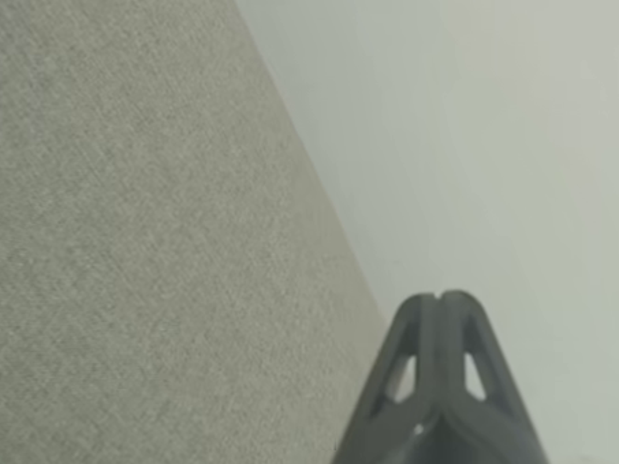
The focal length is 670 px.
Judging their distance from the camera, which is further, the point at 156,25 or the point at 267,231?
the point at 267,231

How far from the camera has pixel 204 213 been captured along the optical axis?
293 millimetres

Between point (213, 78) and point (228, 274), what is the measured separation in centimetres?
9.7

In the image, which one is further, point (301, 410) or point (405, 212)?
point (405, 212)

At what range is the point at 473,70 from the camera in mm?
586

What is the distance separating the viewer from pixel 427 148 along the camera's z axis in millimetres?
634

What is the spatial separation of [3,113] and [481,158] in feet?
1.591

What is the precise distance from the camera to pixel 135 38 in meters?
0.282

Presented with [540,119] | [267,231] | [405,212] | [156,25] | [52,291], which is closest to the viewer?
[52,291]

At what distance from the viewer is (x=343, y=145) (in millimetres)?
653

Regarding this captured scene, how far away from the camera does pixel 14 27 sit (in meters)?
0.224

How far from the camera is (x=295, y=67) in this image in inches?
24.60

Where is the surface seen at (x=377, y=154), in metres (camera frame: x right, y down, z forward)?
(0.066, -0.075, 0.650)

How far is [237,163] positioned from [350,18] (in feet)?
1.012

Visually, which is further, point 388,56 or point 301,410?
point 388,56

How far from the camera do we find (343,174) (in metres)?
0.668

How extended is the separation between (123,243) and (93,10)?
8.5 cm

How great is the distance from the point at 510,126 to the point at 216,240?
15.39 inches

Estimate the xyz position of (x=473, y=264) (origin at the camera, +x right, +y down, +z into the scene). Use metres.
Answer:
(0.171, 0.032, 0.688)

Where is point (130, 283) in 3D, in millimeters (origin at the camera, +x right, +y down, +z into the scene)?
(-57, 17, 240)

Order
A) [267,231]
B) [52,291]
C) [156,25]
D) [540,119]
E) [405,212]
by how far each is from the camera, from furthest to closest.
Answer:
[405,212] > [540,119] > [267,231] > [156,25] > [52,291]

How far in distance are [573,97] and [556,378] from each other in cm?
34.7

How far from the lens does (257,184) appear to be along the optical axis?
0.344m
